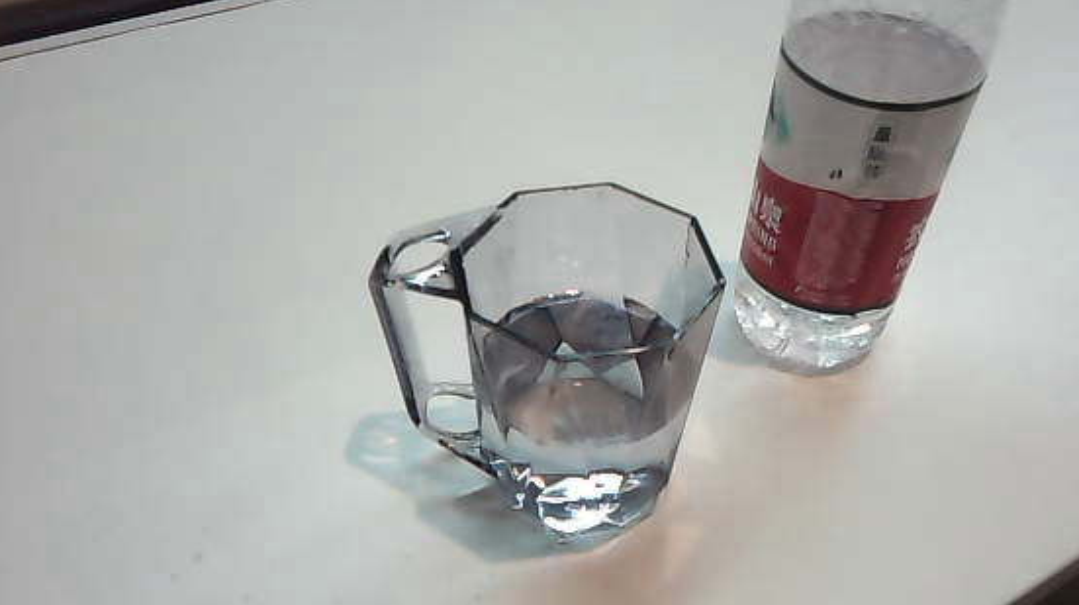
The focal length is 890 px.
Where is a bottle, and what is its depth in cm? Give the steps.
Position in the image: (897, 4)
Edge pixels: (769, 110), (949, 155)
Apparent span = √((949 − 769)² + (155 − 110)²) = 186 px
True span ≈ 6.4 cm
Depth = focal length × true span / apparent span = 890 × 6.4 / 186 = 30.6 cm
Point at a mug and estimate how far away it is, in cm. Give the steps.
Position in the image: (588, 286)
Edge pixels: (511, 194), (630, 526)
Apparent span = √((630 − 511)² + (526 − 194)²) = 353 px
True span ≈ 12.3 cm
Depth = focal length × true span / apparent span = 890 × 12.3 / 353 = 31.0 cm
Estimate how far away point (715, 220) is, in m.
0.44
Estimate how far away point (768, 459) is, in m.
0.34
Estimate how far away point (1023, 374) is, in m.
0.38
